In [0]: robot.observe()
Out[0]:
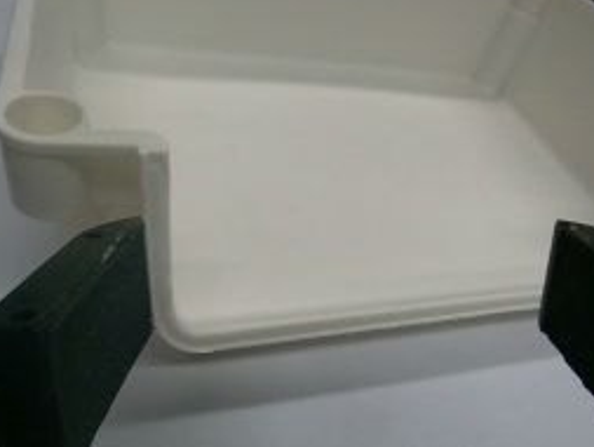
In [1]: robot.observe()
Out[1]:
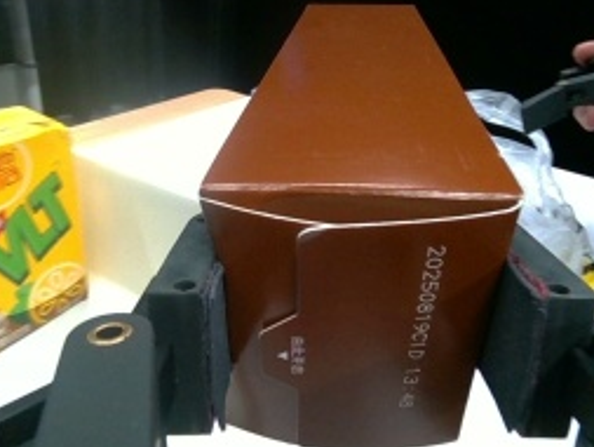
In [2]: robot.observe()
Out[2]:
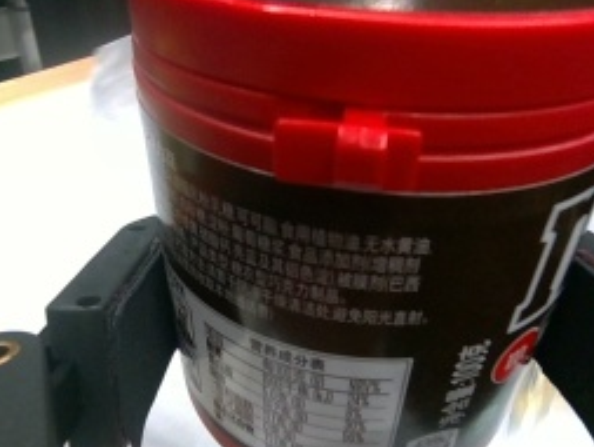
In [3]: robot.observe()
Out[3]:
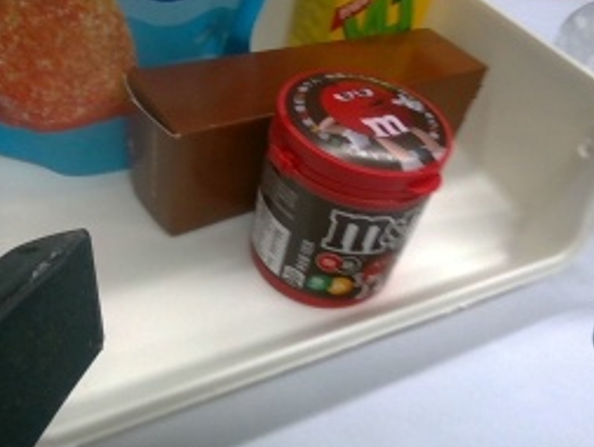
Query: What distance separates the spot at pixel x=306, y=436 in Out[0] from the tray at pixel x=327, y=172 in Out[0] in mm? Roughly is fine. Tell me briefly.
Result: roughly 130 millimeters
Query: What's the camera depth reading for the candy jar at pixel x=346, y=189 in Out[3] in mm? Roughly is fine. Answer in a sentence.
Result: The candy jar at pixel x=346, y=189 in Out[3] sits about 165 millimeters away.
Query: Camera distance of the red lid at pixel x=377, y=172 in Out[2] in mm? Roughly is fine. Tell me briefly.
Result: 47 millimeters, roughly.
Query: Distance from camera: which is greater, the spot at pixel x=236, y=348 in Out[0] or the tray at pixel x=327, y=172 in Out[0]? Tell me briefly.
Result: the tray at pixel x=327, y=172 in Out[0]
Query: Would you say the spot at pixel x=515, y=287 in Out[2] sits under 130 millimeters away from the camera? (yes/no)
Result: yes
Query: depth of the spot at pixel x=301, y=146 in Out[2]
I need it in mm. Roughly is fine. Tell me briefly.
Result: Around 48 millimeters.
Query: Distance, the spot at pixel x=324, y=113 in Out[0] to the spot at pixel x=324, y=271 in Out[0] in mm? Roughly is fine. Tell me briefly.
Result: 114 millimeters or so.
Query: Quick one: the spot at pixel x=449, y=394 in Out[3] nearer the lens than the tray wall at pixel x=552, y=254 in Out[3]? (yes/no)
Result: yes
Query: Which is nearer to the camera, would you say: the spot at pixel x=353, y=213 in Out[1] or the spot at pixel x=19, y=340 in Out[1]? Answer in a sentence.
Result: That's the spot at pixel x=353, y=213 in Out[1].
